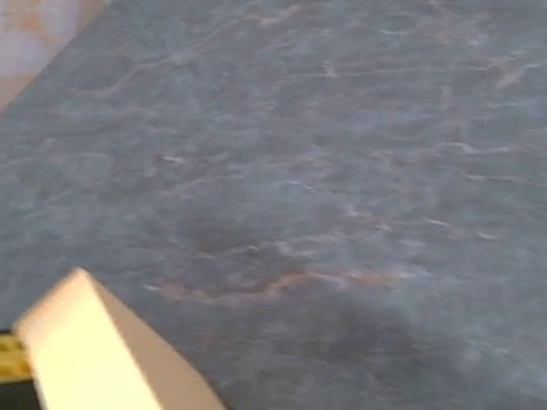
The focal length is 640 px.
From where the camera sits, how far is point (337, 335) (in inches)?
13.67

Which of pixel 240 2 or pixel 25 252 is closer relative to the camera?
pixel 25 252

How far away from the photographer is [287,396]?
13.26 inches

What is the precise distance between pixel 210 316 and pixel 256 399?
6.9cm

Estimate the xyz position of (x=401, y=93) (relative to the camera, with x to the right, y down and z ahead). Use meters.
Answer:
(0.090, -0.078, 0.446)

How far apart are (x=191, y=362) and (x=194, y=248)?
8.7 cm

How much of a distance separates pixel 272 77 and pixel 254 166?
98mm

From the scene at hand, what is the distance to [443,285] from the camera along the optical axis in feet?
1.11

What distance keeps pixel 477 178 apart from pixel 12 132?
0.48m

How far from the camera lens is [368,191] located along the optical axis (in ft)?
1.32

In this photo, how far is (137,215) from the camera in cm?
48.5

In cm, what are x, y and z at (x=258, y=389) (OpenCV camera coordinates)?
(-0.8, 10.2, 34.7)

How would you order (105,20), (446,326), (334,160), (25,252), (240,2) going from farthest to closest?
(105,20) > (240,2) > (25,252) > (334,160) > (446,326)

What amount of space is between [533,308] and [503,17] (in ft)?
0.77

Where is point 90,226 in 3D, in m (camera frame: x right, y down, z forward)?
(-0.143, 0.018, 0.501)

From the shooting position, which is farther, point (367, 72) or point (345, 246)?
point (367, 72)

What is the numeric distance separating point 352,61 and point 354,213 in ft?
0.50

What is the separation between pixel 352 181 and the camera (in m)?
0.41

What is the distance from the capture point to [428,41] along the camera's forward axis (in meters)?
0.47

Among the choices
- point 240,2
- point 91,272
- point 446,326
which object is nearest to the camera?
point 446,326

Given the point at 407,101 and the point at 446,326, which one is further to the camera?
the point at 407,101

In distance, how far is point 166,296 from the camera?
41.9cm

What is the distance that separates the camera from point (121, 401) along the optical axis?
22.1 centimetres
